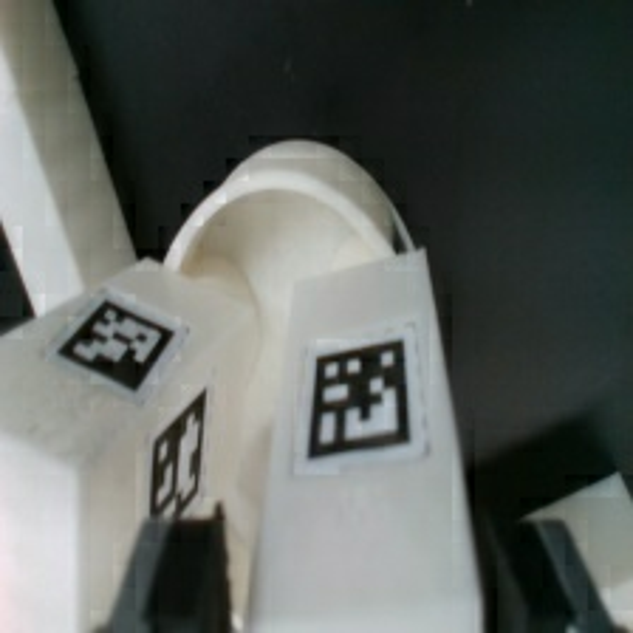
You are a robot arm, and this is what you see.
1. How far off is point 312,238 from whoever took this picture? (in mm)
Maybe 152 millimeters.
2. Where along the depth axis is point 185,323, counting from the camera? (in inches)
The camera is 4.9 inches from point 185,323.
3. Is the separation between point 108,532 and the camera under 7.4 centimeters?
no
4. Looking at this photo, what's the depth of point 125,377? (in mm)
Estimated at 108 millimeters.
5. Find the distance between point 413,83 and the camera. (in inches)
Its depth is about 5.7 inches.
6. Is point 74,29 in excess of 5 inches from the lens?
yes
